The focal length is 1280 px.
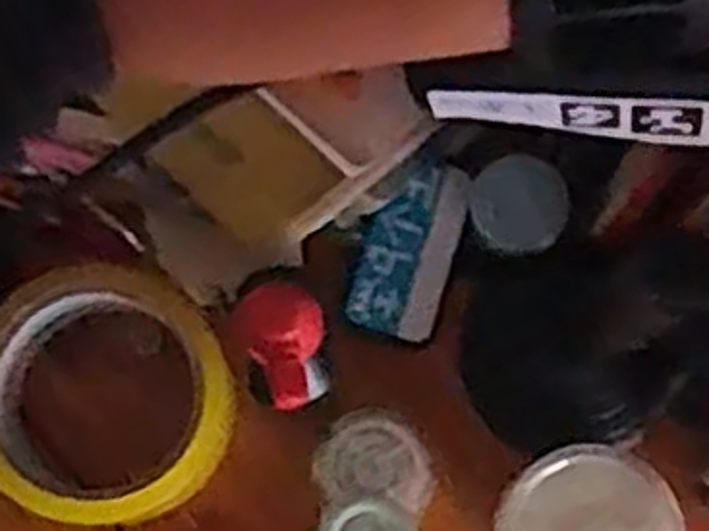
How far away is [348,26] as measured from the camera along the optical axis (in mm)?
229

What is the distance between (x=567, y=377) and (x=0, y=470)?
8.77 inches

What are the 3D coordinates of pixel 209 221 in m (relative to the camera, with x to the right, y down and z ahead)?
(-0.056, -0.017, 0.500)

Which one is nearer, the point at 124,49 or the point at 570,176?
the point at 124,49

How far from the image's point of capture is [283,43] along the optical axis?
228 mm

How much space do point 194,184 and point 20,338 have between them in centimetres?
9.1

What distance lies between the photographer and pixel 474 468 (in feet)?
1.712

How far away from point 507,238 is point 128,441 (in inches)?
6.99

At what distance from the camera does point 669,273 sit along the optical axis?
1.648 feet

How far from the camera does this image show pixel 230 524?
1.695 ft

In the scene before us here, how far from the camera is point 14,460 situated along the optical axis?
49.6 centimetres

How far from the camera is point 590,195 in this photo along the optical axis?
0.518 metres

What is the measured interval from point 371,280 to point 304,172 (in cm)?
6.6

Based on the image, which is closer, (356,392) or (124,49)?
(124,49)

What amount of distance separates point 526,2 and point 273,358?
22.5cm

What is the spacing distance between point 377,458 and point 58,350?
0.450ft

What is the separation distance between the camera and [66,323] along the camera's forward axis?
0.518 m

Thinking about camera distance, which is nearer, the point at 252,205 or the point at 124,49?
the point at 124,49

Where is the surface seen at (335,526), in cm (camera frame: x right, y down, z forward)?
(-0.7, 10.1, 49.9)

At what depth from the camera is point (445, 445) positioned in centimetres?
52.3

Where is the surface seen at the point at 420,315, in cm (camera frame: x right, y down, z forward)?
(2.7, 2.1, 53.1)
